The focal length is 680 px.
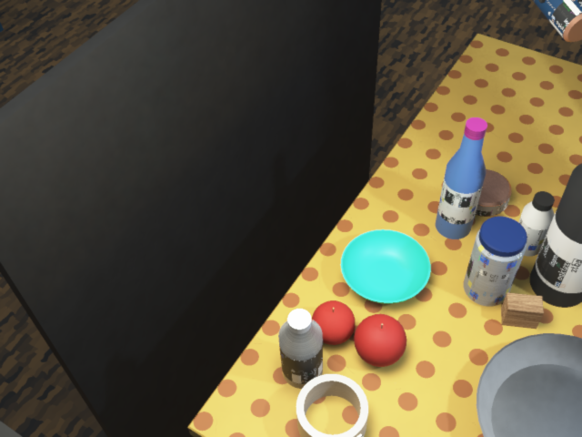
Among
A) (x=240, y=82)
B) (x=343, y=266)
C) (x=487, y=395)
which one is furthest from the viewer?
(x=240, y=82)

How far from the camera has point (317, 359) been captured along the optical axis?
92.4 cm

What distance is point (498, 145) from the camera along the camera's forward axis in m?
1.262

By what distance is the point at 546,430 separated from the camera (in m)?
0.915

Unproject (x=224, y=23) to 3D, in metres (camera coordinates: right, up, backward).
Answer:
(-0.104, 0.303, -1.056)

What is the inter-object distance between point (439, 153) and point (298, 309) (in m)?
0.512

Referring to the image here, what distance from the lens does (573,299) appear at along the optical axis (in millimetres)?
1022

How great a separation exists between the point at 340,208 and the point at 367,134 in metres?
0.223

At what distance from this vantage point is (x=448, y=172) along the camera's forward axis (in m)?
1.035

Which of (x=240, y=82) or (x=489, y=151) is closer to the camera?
(x=240, y=82)

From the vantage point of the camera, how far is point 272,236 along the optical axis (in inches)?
61.75

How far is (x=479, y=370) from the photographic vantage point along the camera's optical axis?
0.979 m

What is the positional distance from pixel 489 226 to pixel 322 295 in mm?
279

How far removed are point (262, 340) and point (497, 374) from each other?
1.124ft

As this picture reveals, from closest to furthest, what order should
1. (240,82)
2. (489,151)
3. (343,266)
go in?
1. (343,266)
2. (240,82)
3. (489,151)

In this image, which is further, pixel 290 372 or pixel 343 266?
pixel 343 266

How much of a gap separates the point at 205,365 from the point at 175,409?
4.57 inches

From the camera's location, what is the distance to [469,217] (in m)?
1.089

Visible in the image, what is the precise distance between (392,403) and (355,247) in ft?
0.855

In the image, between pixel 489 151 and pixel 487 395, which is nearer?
pixel 487 395

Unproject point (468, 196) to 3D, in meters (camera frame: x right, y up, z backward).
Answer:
(0.274, 0.034, -1.044)

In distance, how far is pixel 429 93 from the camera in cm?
259.3

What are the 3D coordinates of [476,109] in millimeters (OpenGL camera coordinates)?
(363, 212, -1325)
